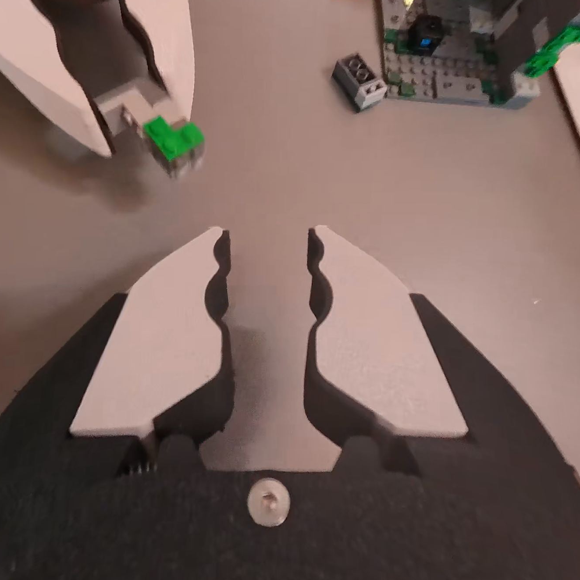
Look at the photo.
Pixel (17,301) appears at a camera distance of seventeen centimetres.
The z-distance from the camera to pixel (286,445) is eighteen centimetres.
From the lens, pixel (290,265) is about twenty centimetres away.
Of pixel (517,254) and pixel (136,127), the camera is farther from pixel (517,254).
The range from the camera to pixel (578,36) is nineteen centimetres.
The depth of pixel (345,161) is twenty-one centimetres.
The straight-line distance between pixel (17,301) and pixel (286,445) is fifteen centimetres.
